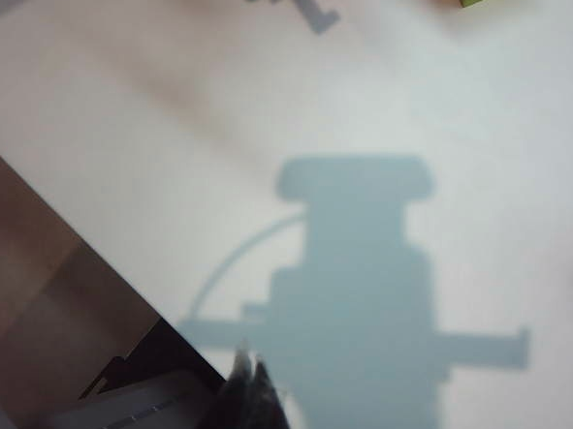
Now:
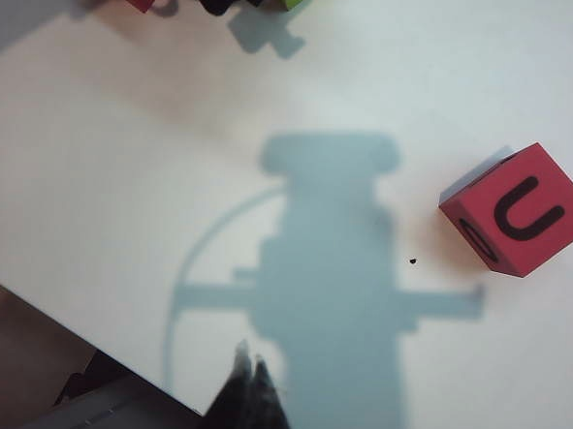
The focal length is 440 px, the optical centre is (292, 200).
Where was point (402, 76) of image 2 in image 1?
out of view
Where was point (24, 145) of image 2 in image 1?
[167, 122]
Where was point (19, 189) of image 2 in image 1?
[154, 169]
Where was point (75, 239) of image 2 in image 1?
[207, 237]
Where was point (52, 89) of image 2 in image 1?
[209, 65]
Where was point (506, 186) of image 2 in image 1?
out of view
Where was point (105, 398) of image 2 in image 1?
[150, 393]
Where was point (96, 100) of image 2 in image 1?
[256, 84]
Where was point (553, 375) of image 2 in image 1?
out of view
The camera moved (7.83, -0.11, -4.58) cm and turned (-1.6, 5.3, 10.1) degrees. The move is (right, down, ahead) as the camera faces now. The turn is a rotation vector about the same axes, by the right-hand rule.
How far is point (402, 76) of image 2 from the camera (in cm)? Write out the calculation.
In image 1: out of view, so can't triangulate
Depth by eye ~ 29.0 cm
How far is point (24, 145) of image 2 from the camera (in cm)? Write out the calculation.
In image 1: (167, 122)
Lens distortion: small
Corrected for the turn = (167, 122) rotated by (1.6, -5.3, -10.1) degrees = (108, 134)
Shift in x = 108 - 24 = 84 px
Pixels from centre = 108 - 292 = -184 px
Depth = (focal length * move right - pixels from centre * move ahead) / shift = (440 * 7.83 - (-184) * (-4.58)) / 84 = (3445.2 - 842.72) / 84 = 2602.48 / 84 = 31.0 cm
